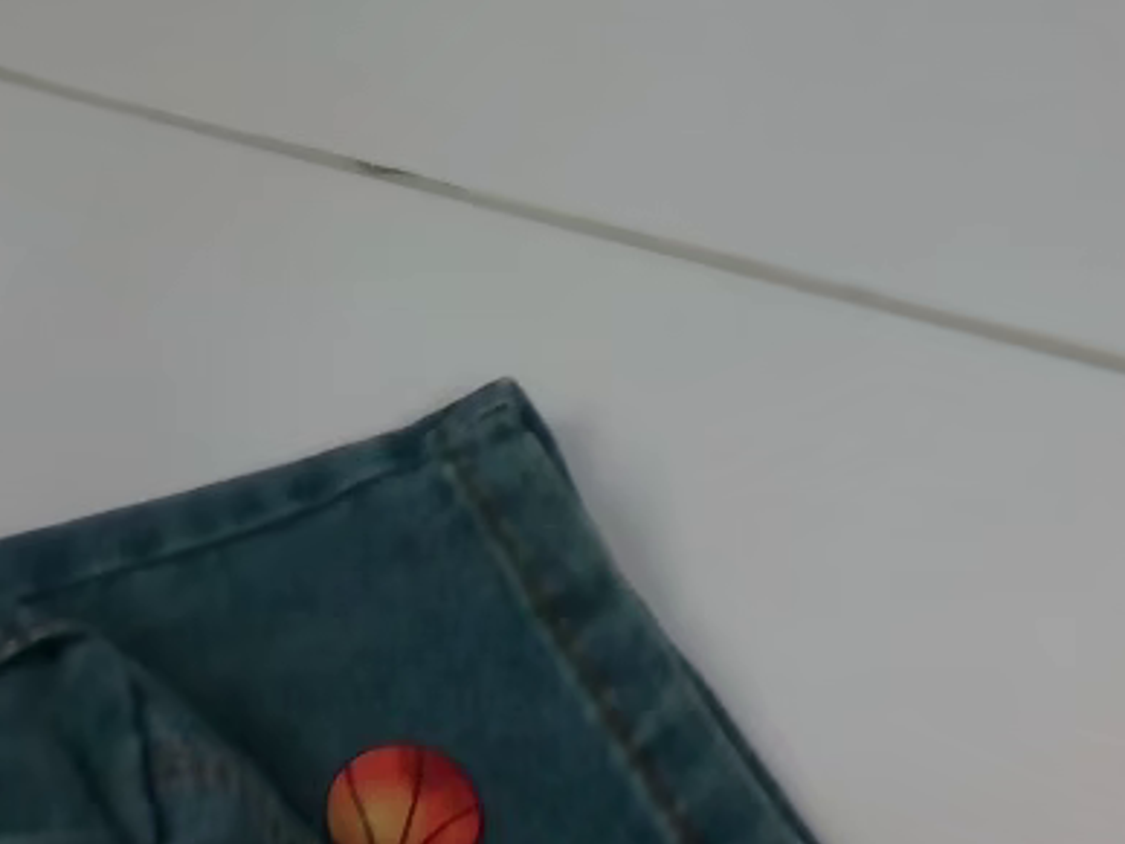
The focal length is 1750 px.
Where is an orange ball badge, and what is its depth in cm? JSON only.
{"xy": [404, 816], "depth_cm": 30.7}
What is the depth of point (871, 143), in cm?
42.8
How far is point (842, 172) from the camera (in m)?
0.422
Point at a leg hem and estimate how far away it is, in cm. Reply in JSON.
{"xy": [639, 685], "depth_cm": 31.7}
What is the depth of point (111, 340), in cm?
40.3
